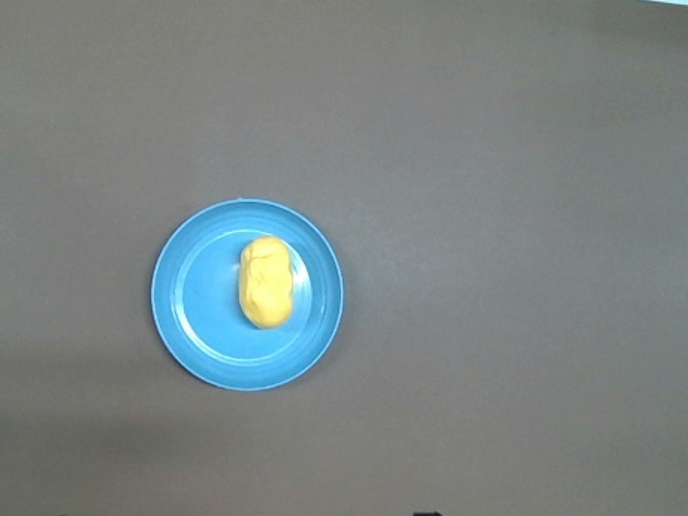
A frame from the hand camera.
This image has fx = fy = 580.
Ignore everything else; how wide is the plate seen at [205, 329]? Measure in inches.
About 8 inches, judging by the image.
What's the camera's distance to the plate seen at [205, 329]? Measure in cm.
It's roughly 61 centimeters from the lens.
